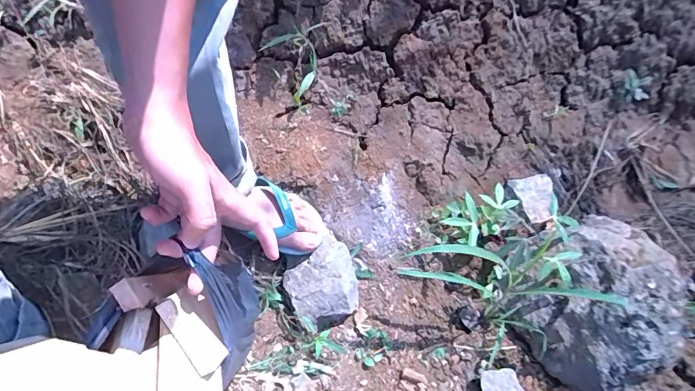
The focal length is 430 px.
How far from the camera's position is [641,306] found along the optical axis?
576 mm

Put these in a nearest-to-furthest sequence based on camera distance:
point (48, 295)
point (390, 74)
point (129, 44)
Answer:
1. point (129, 44)
2. point (48, 295)
3. point (390, 74)

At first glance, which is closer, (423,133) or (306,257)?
(306,257)

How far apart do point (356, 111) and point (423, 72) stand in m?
0.154

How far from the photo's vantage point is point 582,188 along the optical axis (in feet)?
2.882

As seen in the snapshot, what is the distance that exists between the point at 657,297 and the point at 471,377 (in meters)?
0.277

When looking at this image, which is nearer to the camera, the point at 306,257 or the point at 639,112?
the point at 306,257

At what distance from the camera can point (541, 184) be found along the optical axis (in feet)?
2.764

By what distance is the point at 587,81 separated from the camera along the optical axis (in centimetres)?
88.5

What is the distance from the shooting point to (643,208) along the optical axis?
896mm

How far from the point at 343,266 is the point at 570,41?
25.08 inches

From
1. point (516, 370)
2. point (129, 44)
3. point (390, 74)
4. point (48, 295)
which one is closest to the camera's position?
point (129, 44)

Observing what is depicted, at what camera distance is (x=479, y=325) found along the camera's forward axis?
740mm

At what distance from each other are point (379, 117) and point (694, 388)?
2.220 ft

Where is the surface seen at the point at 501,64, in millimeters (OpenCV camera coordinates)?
(306, -261, 878)

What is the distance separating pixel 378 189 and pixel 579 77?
469 millimetres

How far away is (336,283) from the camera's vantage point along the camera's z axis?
663 mm

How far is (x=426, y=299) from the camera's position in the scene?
2.480 ft

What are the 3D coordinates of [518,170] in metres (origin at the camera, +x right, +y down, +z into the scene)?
(0.341, -0.050, 0.876)

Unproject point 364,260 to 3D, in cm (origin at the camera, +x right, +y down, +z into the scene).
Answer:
(3.0, 11.5, 76.1)

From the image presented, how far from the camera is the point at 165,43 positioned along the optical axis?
308 mm

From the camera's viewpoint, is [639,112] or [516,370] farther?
[639,112]

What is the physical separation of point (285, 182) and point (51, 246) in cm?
37.7
